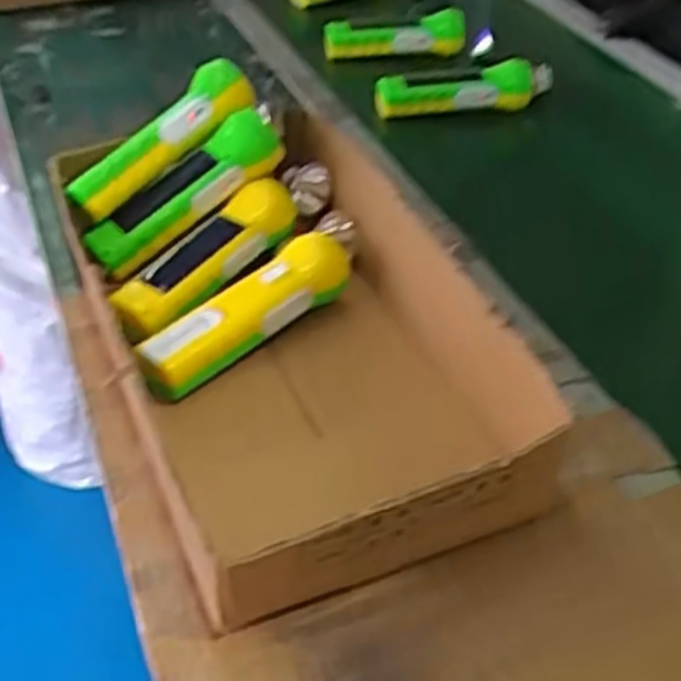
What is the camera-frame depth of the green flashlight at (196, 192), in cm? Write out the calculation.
Edge pixels: (94, 258), (275, 125)
True size across the view ≈ 17.3 cm
Size in the image = sqrt((275 - 94)^2 + (258 - 125)^2) = 225 px
Focal length ≈ 850 px
Depth = focal length * true size / size in the image = 850 * 17.3 / 225 = 65.4 cm
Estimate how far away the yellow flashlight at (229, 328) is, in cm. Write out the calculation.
Edge pixels: (145, 380), (347, 249)
True size across the view ≈ 16.9 cm
Size in the image = sqrt((347 - 145)^2 + (380 - 249)^2) = 241 px
Depth = focal length * true size / size in the image = 850 * 16.9 / 241 = 59.6 cm
